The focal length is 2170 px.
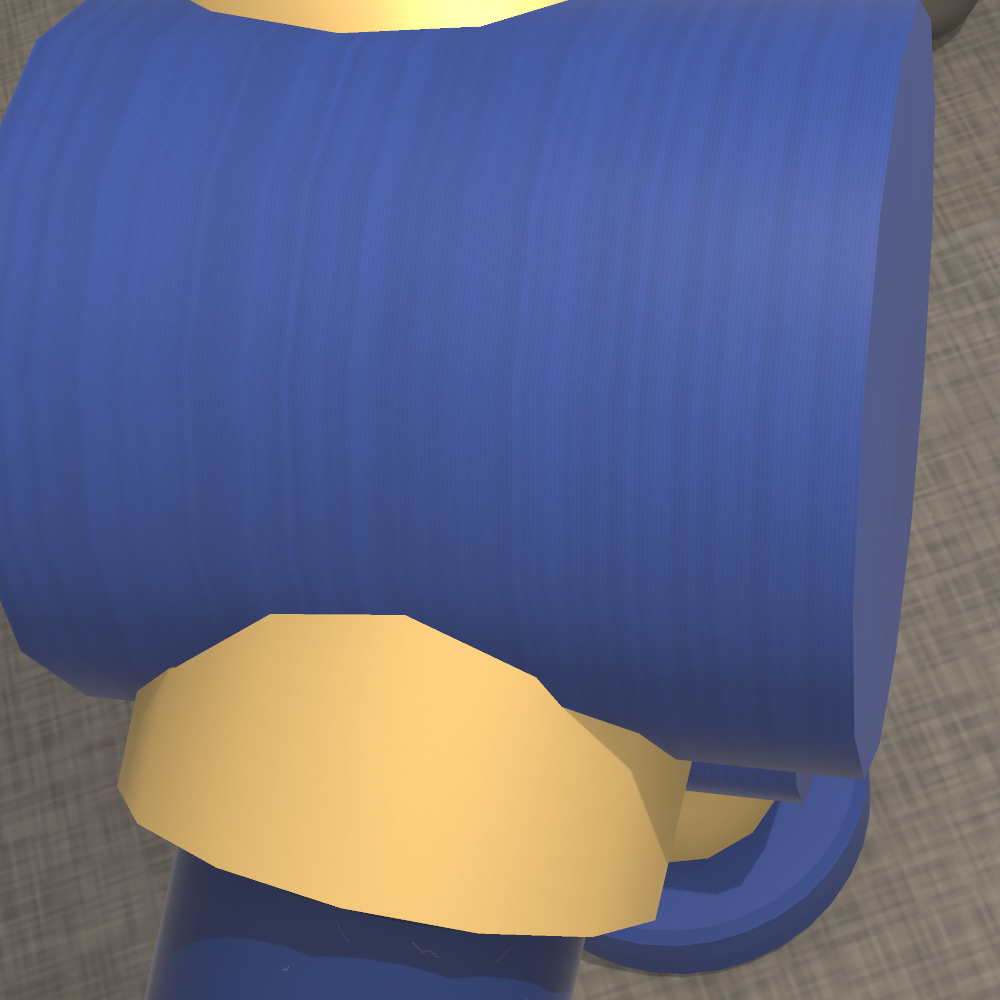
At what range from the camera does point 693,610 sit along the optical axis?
25.9 cm

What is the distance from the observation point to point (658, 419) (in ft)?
0.823

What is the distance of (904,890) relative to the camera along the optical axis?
769mm

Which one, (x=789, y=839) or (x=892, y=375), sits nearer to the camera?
(x=892, y=375)

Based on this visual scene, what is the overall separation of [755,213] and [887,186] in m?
0.016

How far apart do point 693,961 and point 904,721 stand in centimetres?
12.5

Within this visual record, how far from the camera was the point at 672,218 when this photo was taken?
253mm

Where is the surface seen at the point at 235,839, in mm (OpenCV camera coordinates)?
(-34, 44, 280)

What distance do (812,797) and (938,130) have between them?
34.2 centimetres

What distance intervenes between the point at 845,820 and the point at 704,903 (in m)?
0.057

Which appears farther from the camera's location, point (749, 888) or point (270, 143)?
point (749, 888)

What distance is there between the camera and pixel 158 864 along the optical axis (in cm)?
82.5

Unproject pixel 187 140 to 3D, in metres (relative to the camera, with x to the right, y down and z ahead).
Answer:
(-0.039, -0.045, 0.272)

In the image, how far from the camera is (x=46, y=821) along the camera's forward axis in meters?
0.844

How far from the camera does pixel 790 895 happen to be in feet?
2.428

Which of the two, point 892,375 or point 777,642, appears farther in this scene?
point 892,375

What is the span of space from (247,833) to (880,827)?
1.764ft

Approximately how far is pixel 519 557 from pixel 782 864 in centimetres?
50.7

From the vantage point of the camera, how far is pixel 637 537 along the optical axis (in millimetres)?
256

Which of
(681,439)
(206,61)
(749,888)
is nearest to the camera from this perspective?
(681,439)

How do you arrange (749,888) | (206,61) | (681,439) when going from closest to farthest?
(681,439) → (206,61) → (749,888)

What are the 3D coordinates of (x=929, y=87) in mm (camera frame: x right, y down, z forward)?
(61, -59, 308)

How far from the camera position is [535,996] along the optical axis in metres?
0.298
